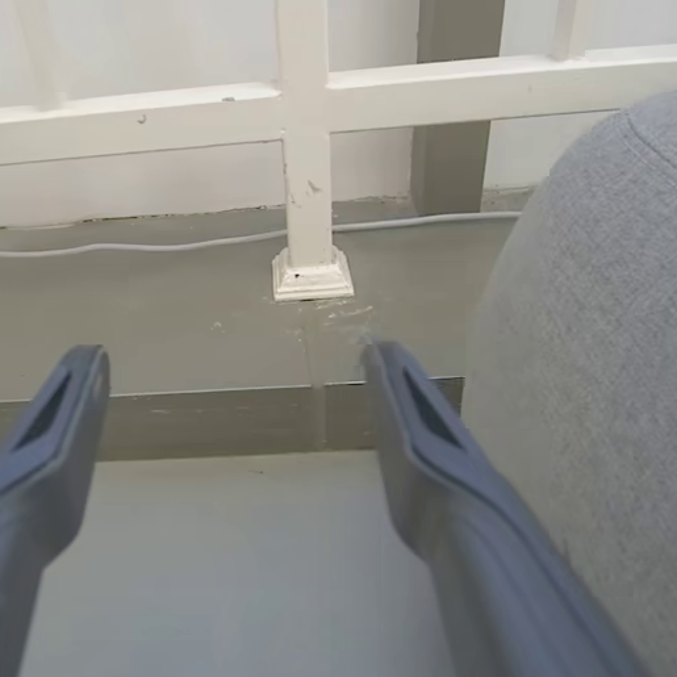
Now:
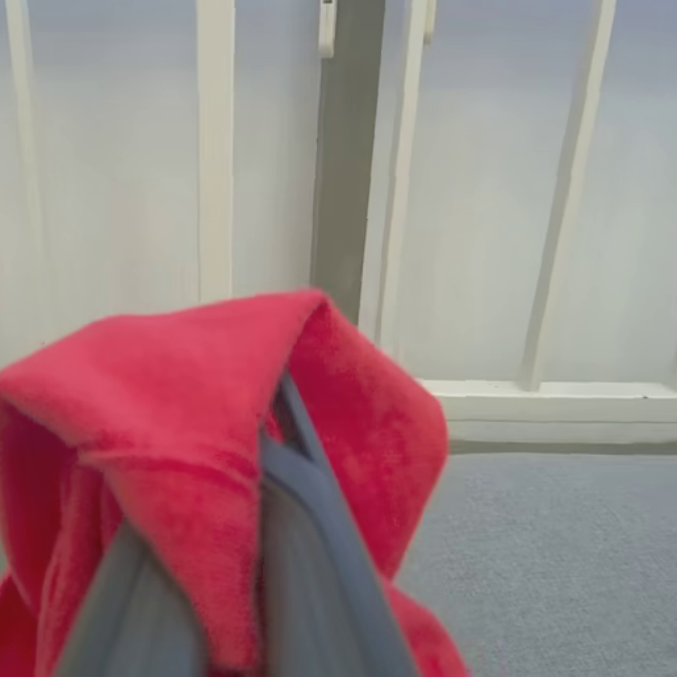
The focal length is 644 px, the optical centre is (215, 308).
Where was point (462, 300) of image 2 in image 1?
out of view
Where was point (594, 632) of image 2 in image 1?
out of view
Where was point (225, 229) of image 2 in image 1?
out of view
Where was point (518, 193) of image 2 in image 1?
out of view
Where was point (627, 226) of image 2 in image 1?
out of view
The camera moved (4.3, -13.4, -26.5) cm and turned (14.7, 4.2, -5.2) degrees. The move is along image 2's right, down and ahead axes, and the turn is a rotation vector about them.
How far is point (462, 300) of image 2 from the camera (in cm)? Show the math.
In image 1: out of view, so can't triangulate
Depth by eye ≈ 98.9 cm
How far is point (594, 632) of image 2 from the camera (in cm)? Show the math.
In image 1: out of view, so can't triangulate
Depth by eye ≈ 32.6 cm
